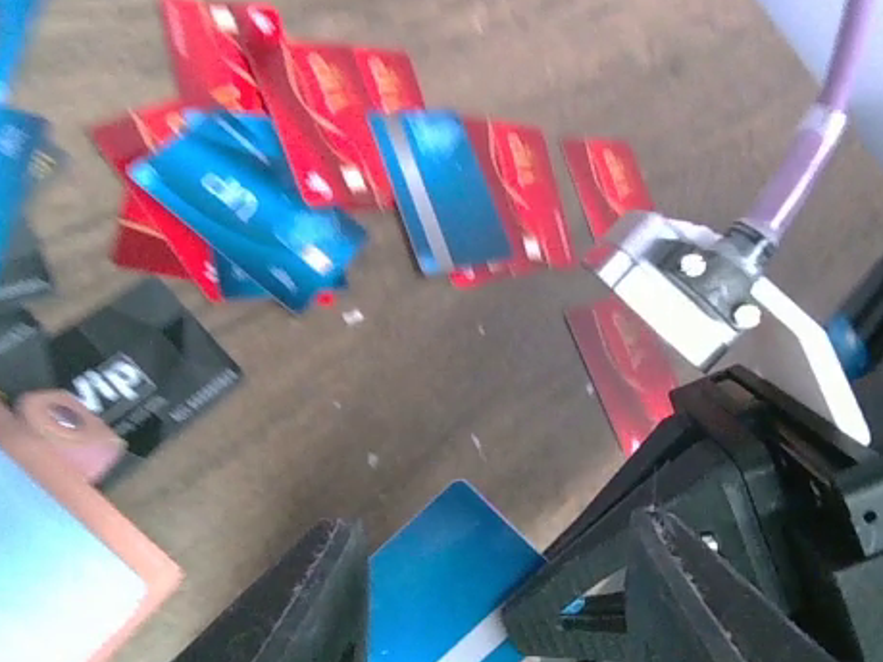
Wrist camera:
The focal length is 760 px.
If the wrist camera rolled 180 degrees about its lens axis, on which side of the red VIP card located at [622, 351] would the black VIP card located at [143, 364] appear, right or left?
right
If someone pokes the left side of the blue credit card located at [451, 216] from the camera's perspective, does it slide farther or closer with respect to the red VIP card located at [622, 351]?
closer
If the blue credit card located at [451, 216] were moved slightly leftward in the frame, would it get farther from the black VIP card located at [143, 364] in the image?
no
